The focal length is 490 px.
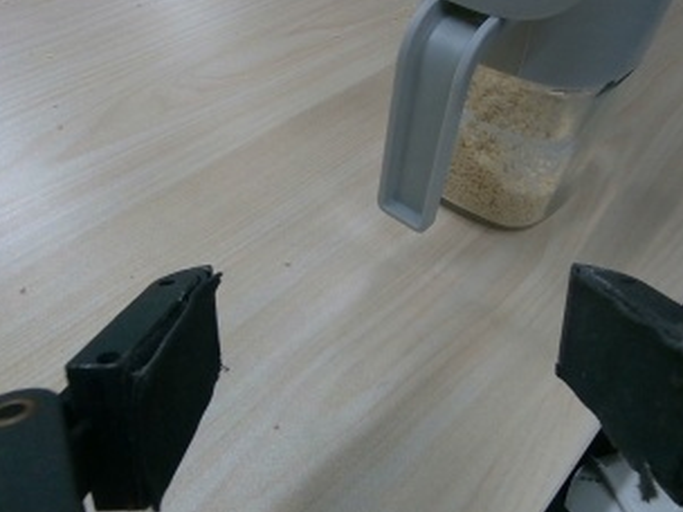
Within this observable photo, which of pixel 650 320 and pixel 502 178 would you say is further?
pixel 502 178

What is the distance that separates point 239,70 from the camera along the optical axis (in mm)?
287

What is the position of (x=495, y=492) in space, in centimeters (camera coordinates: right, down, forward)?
(4.6, 7.0, 14.3)

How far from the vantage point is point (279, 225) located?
0.688 ft

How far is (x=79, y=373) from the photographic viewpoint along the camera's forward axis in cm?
6.5

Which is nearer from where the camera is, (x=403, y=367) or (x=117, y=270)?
(x=403, y=367)

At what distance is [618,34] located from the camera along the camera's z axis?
141mm

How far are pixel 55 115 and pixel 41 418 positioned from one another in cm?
24.4

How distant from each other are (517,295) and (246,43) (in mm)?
230

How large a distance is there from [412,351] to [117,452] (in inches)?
4.68

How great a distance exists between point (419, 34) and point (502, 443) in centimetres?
12.6

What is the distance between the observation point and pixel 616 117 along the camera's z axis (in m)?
0.26

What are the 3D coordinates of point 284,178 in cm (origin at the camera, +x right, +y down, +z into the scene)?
(-2.7, -3.6, 22.8)

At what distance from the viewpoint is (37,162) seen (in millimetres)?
234

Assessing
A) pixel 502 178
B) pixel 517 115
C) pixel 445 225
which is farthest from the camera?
pixel 445 225

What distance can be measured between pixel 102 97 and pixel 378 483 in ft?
0.80

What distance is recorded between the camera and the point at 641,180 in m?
0.23

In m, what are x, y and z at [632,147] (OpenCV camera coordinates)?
(0.149, -0.056, 0.245)

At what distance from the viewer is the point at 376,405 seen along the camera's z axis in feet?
0.52

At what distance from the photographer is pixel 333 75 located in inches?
11.22

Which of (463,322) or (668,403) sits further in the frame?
(463,322)

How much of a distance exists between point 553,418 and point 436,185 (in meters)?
0.09

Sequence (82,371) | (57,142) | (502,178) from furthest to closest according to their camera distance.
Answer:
(57,142) > (502,178) > (82,371)
